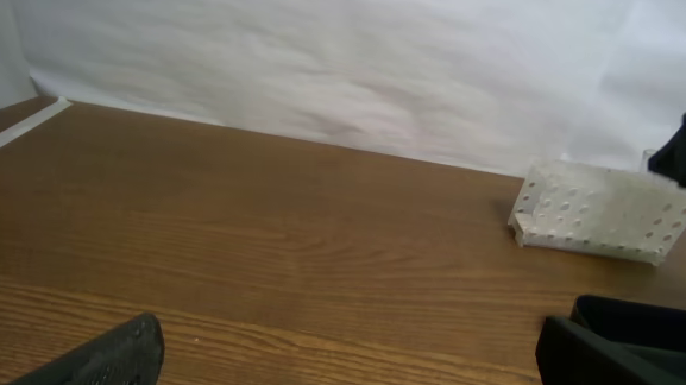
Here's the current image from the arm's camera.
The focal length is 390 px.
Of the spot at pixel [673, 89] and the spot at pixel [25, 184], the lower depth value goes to the spot at pixel [25, 184].
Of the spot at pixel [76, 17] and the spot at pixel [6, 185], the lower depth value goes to the spot at pixel [6, 185].
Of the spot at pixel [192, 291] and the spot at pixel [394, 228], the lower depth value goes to the spot at pixel [192, 291].
